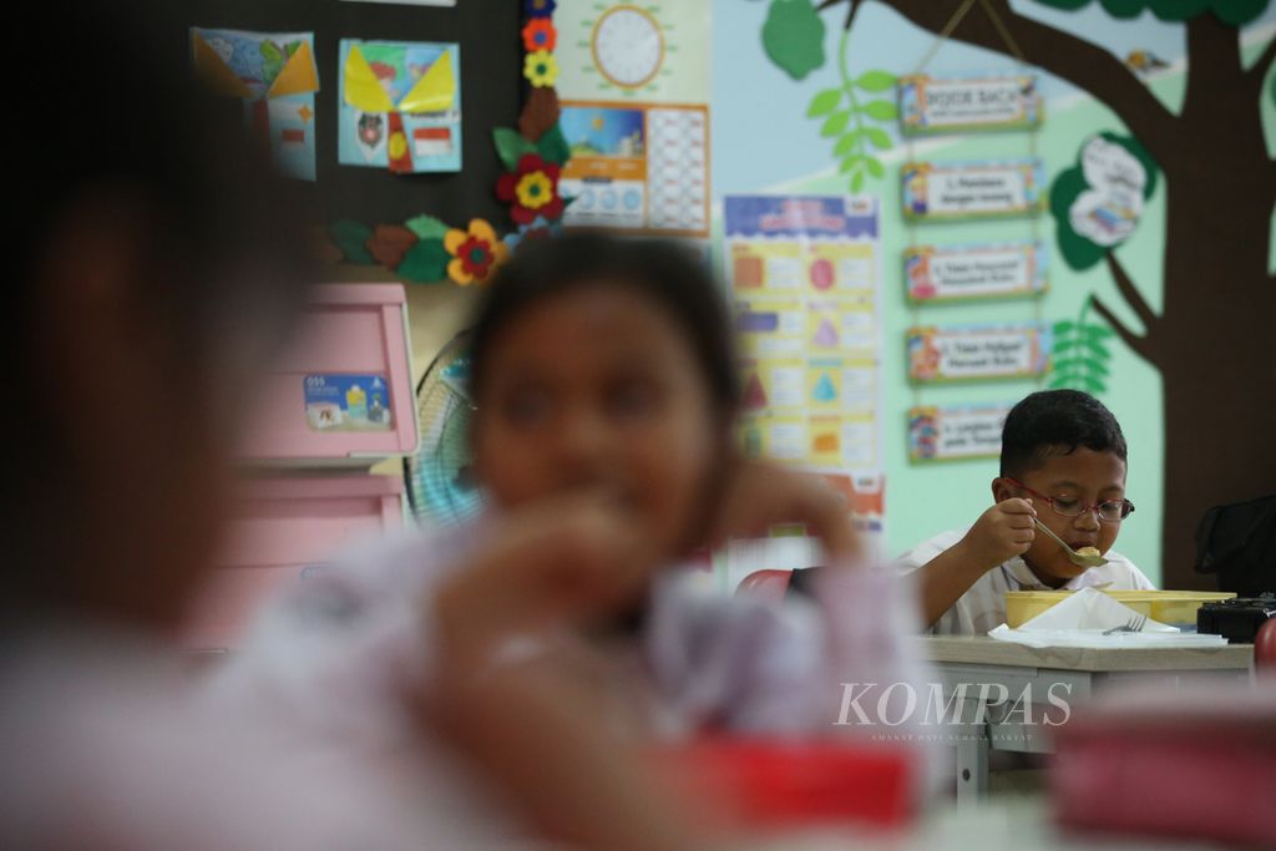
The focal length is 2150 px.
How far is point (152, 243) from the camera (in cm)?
138.3
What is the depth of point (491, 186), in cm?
459.0
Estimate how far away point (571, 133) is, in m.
4.677
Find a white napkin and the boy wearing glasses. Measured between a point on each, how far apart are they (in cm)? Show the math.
White napkin: at (1093, 627), depth ≈ 334.1 cm
Boy wearing glasses: at (1047, 492), depth ≈ 368.1 cm
Offset across the image ≈ 19.7 cm
Depth offset = 368.1 - 334.1 = 34.0 cm
Straight-line distance = √(offset across the image² + depth offset²) = √(19.7² + 34.0²) = 39.3 cm
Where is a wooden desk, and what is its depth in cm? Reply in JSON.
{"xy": [1044, 682], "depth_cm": 314.2}
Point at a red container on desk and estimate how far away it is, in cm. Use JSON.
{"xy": [795, 783], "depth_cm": 160.0}
